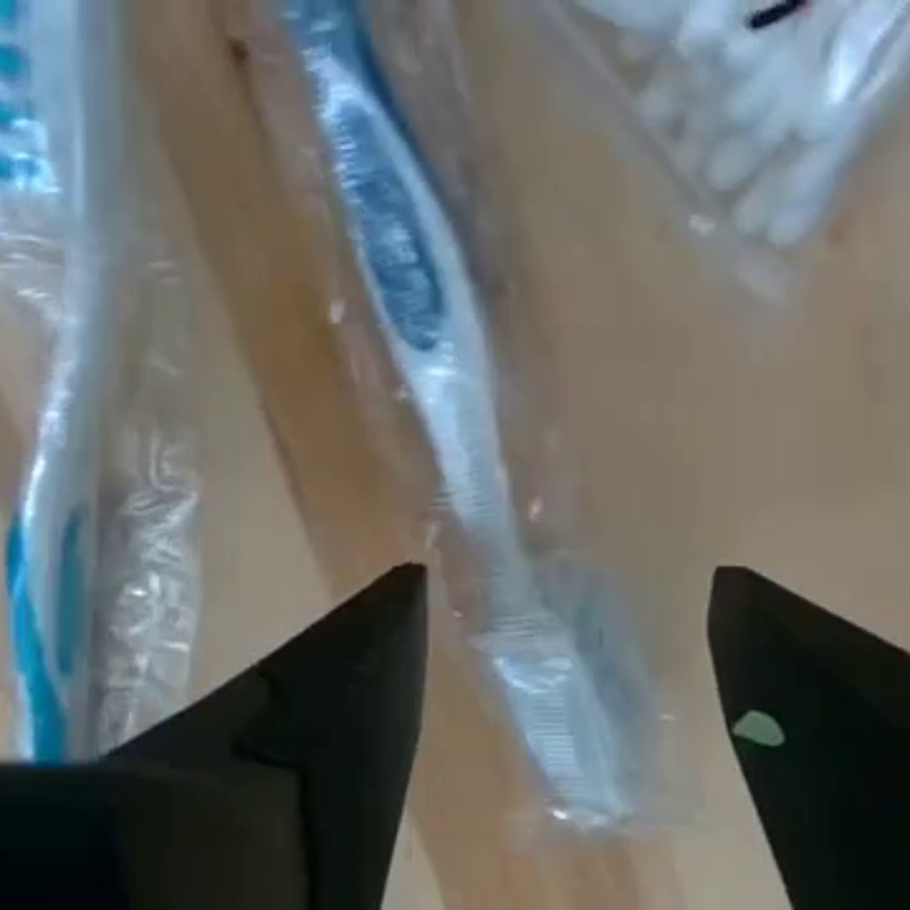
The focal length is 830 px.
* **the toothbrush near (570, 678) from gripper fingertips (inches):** 1.2
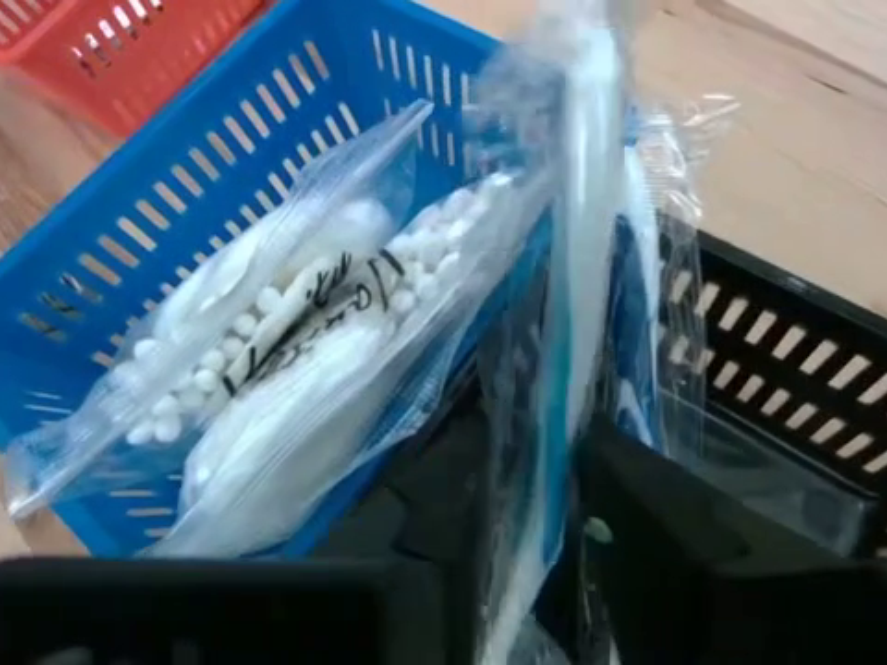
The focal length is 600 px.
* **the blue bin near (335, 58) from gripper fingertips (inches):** 5.8
